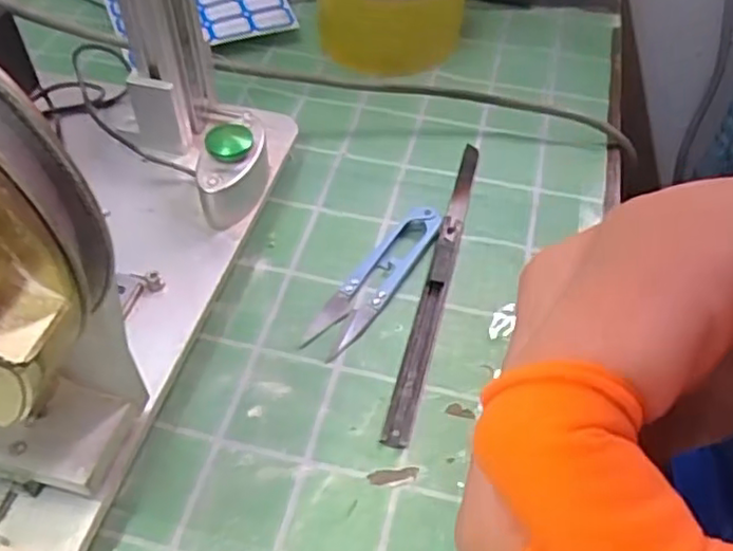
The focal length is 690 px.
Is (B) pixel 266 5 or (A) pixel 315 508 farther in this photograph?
(B) pixel 266 5

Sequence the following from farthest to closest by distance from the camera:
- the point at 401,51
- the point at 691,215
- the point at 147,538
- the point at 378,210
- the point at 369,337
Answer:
the point at 401,51 → the point at 378,210 → the point at 369,337 → the point at 147,538 → the point at 691,215

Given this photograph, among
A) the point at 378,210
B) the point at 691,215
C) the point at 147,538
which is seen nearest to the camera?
the point at 691,215

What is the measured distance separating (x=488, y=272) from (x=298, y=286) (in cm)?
9.6

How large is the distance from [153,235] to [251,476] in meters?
0.13

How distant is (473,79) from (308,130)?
0.12m

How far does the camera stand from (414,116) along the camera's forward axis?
0.43m

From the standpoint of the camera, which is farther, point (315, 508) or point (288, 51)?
point (288, 51)

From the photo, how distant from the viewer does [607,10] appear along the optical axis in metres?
0.51

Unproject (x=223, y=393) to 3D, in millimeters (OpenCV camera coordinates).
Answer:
(-63, 52, 303)

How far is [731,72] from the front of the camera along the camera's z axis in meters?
0.62

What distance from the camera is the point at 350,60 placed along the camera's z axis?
0.46 metres

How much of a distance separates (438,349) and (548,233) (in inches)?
3.87

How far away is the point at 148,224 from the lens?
1.121 ft

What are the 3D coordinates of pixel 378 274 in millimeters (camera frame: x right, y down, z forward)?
(6, 0, 347)

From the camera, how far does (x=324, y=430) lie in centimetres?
29.2

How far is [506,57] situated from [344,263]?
21.1 centimetres

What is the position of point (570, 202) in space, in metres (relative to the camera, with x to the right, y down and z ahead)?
(0.113, -0.040, 0.383)

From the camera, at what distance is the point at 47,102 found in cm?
39.8

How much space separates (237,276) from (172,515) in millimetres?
122

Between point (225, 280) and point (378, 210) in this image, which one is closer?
point (225, 280)

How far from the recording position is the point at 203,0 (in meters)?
0.49

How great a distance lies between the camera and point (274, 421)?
0.29 meters
